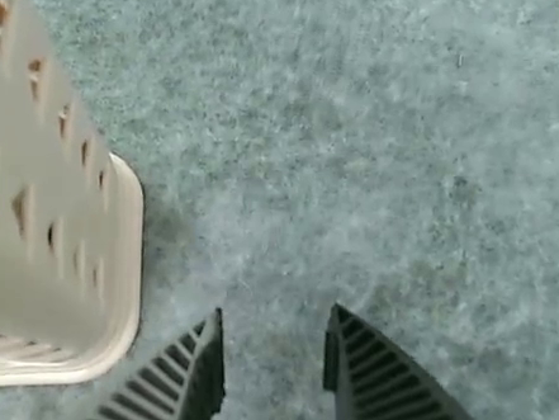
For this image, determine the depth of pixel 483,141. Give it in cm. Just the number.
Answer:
18.1
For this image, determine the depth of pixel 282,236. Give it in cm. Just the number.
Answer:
17.2
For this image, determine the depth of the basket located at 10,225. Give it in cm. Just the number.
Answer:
9.7
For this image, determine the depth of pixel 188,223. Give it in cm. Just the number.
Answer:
17.4
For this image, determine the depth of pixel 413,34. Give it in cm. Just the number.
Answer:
19.4
